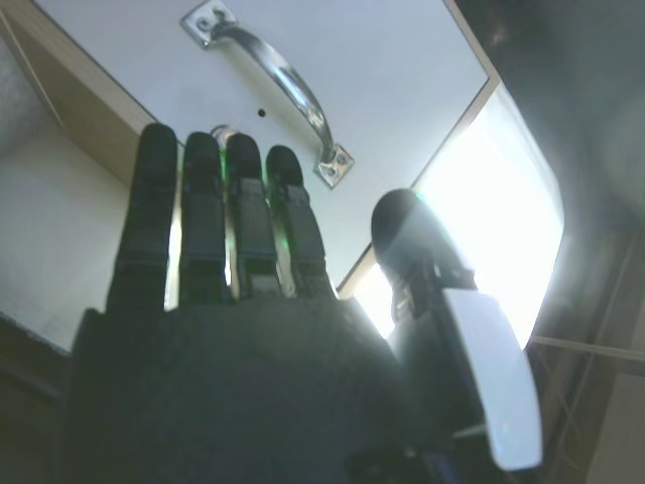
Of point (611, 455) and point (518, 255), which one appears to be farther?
point (611, 455)

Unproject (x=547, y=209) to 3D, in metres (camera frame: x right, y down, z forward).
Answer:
(0.524, -0.120, 0.737)

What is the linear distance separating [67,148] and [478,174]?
613 mm

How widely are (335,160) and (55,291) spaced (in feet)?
0.97

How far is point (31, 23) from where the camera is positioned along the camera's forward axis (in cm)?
15.0

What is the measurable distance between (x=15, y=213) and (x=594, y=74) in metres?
1.00

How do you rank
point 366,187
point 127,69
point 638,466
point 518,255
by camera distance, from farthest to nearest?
point 638,466
point 518,255
point 366,187
point 127,69

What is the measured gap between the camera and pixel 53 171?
1.004 ft

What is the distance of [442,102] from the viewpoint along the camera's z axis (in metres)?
0.29

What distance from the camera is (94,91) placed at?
0.17m

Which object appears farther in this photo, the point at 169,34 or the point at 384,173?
the point at 384,173

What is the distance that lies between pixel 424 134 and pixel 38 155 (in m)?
0.37

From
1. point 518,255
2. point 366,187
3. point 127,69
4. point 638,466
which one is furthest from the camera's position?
point 638,466

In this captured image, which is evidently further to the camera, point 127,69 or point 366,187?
point 366,187

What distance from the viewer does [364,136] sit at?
0.25m

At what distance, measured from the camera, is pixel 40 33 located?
152 millimetres

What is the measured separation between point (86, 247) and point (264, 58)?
264 millimetres

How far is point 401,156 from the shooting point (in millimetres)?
269

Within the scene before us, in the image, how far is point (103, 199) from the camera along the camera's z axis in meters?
0.33

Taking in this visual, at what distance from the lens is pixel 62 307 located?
30.4 cm

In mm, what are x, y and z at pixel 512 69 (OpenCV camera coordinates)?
(449, -457, 740)

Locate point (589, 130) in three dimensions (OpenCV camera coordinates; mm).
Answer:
(633, -310, 733)

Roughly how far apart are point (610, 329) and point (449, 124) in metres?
2.73
